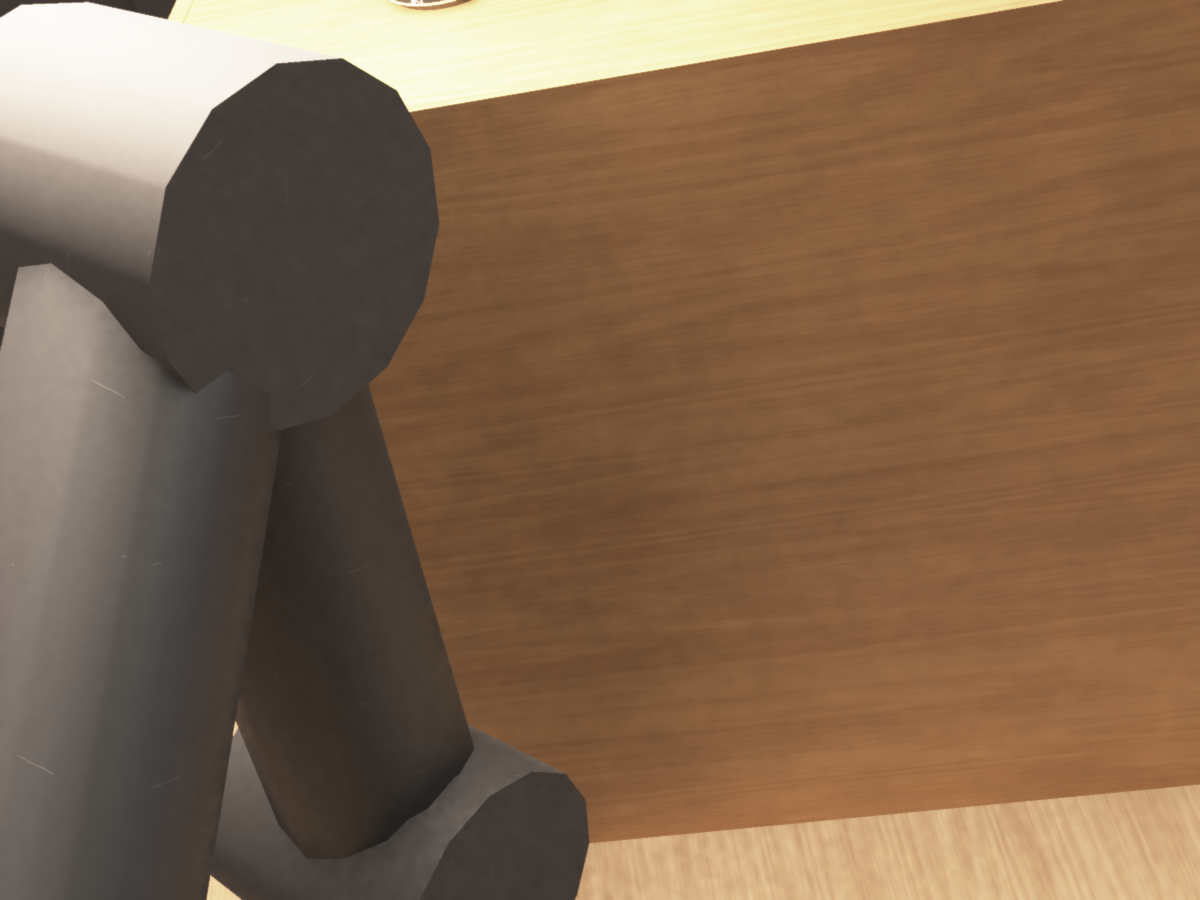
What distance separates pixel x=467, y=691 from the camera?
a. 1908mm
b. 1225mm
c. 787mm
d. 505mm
c. 787mm
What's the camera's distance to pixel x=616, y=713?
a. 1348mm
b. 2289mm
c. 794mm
c. 794mm
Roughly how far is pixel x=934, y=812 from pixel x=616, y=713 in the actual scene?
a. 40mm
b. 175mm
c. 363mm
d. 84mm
b. 175mm
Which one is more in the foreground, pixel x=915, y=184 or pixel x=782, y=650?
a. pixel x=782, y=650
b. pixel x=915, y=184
b. pixel x=915, y=184
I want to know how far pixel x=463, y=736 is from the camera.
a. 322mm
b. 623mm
b. 623mm
